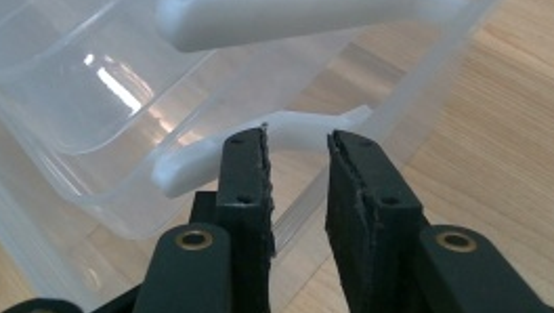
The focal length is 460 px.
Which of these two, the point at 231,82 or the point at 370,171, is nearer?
the point at 370,171

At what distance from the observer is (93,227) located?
0.703 feet

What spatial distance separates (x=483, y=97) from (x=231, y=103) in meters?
0.131

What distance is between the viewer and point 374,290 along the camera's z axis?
7.6cm

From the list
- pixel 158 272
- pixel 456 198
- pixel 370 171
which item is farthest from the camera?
pixel 456 198

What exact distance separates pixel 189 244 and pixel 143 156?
0.174m

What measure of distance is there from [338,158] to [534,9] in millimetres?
238

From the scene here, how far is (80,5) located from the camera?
267 mm

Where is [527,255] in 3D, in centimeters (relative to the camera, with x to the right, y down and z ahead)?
(10.6, 4.2, 19.9)

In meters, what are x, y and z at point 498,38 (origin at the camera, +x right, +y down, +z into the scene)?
(0.124, -0.066, 0.258)

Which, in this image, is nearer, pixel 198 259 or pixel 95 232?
pixel 198 259

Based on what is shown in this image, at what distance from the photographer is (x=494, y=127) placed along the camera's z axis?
23.1 centimetres

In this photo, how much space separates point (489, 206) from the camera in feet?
0.691

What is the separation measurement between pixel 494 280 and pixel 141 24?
24.7 cm

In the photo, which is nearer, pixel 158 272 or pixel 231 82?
pixel 158 272

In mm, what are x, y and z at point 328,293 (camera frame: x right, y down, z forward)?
(22, 58, 197)

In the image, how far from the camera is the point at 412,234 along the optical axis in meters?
0.074

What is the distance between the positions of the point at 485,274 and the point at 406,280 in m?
0.015

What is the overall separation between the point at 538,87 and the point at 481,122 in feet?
0.129

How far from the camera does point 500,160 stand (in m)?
0.222

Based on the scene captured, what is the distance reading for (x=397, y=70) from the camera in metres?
0.252

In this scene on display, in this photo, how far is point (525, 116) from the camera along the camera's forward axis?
0.233 metres

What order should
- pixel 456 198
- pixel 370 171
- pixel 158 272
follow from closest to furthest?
pixel 158 272, pixel 370 171, pixel 456 198
